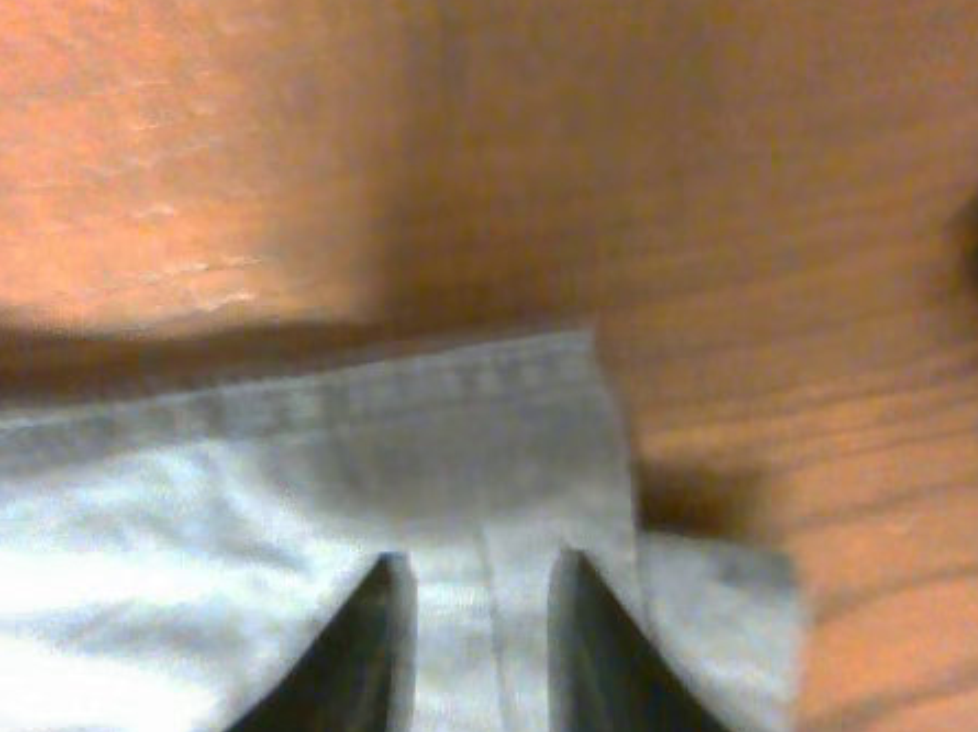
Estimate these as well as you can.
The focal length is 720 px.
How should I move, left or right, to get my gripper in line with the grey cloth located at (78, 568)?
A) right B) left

B

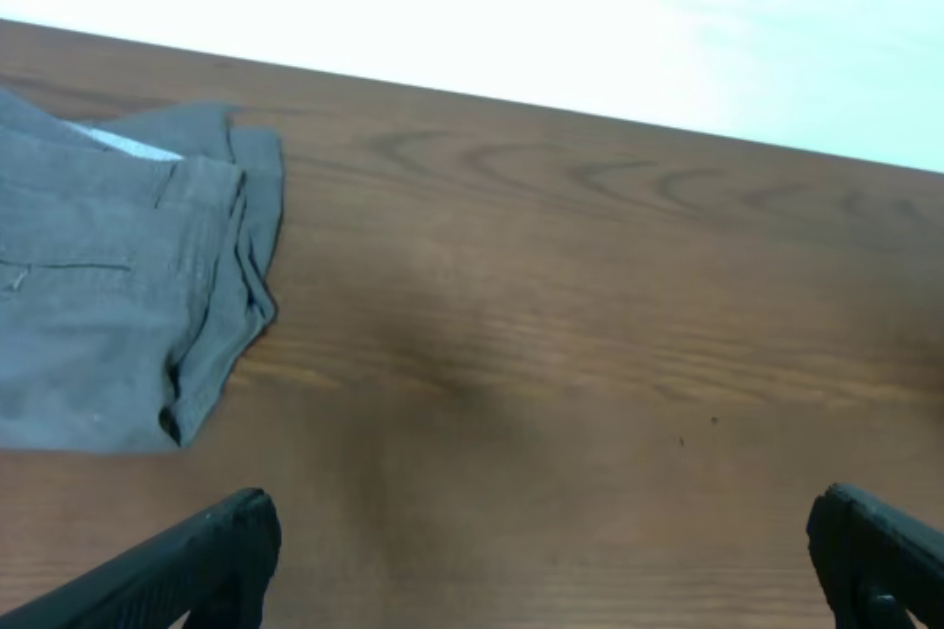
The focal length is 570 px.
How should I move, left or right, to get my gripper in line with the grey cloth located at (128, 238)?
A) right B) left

B

